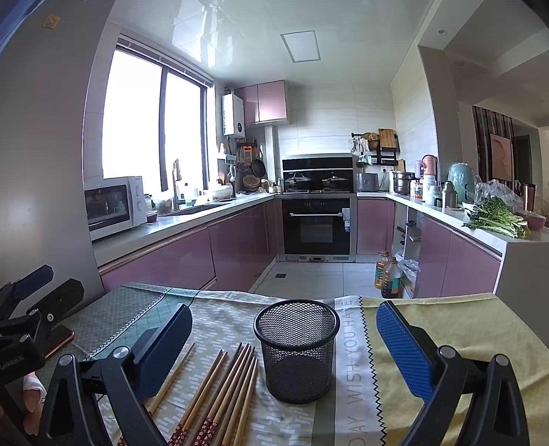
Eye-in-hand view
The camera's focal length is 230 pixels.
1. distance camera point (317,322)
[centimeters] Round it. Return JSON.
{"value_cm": 24}
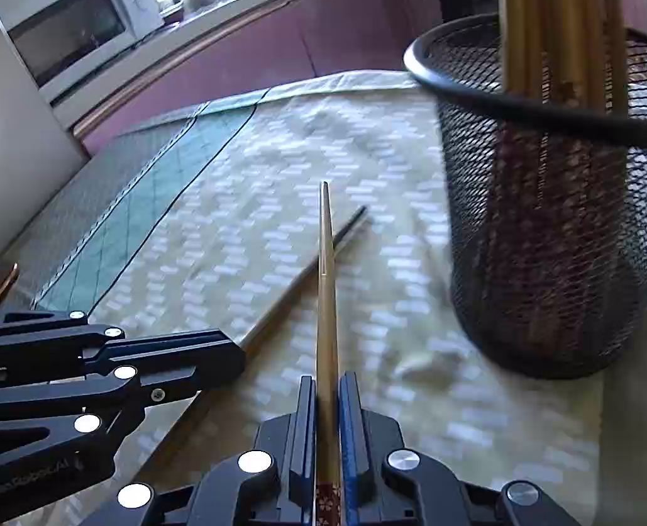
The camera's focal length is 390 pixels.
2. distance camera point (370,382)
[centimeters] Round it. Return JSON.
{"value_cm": 13}
